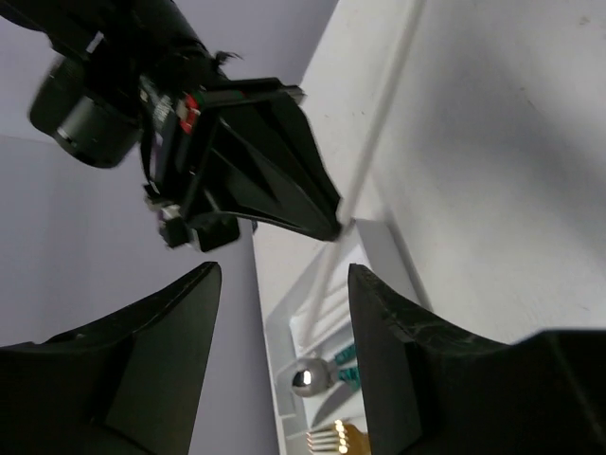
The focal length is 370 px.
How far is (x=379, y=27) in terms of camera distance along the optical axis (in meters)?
0.429

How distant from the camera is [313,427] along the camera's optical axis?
468 millimetres

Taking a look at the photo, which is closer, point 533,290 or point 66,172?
point 533,290

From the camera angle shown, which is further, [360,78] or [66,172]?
[66,172]

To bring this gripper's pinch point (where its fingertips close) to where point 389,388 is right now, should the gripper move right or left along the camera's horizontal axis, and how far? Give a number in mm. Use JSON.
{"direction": "right", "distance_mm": 27}

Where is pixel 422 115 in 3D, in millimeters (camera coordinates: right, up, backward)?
(121, 111, -354)

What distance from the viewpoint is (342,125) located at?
48.9cm

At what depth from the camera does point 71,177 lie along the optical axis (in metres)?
0.691

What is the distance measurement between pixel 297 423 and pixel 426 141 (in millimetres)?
383

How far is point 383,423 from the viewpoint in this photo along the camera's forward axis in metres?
0.091

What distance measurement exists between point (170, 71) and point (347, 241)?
29.0 cm

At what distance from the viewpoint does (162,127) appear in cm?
21.2

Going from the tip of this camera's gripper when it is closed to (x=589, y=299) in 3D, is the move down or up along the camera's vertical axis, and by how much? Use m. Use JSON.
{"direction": "down", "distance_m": 0.023}

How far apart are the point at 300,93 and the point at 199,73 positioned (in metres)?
0.059

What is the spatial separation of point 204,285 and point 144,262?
590mm

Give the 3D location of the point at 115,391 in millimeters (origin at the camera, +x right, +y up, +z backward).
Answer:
(-33, -29, -67)

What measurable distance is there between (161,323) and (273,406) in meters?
0.608

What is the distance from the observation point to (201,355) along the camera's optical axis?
124 millimetres

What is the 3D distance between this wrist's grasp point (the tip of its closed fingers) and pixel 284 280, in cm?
47.6

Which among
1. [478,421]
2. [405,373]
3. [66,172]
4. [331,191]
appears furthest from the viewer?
[66,172]

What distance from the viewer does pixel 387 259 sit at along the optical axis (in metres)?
0.344

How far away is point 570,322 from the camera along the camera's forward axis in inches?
8.78

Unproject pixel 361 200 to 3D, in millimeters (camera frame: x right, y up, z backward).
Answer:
(76, 36, -436)

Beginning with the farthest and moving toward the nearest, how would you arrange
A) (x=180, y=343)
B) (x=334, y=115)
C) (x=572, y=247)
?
1. (x=334, y=115)
2. (x=572, y=247)
3. (x=180, y=343)

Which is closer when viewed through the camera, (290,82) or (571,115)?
(571,115)

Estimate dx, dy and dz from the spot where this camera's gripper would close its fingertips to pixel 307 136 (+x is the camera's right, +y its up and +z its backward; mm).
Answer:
(11, 65, -41)

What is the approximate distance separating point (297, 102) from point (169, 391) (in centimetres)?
16.5
